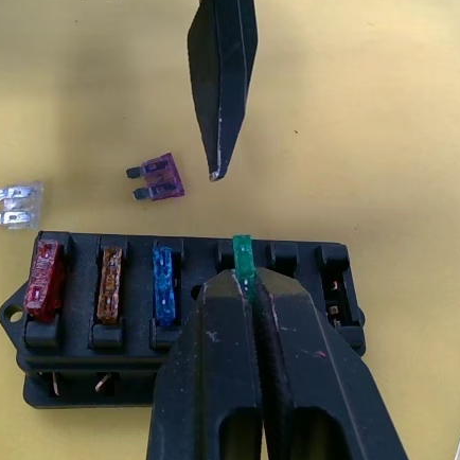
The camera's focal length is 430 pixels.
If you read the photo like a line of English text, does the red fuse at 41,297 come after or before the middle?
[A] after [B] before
[B]
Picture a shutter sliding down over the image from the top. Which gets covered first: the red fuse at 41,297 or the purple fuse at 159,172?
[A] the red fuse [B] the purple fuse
[B]
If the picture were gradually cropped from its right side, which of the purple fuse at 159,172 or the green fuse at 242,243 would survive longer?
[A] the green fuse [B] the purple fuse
[B]
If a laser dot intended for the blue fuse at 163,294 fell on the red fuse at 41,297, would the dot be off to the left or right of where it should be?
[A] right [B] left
[B]
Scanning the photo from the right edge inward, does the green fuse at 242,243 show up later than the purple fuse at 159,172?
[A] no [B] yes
[A]
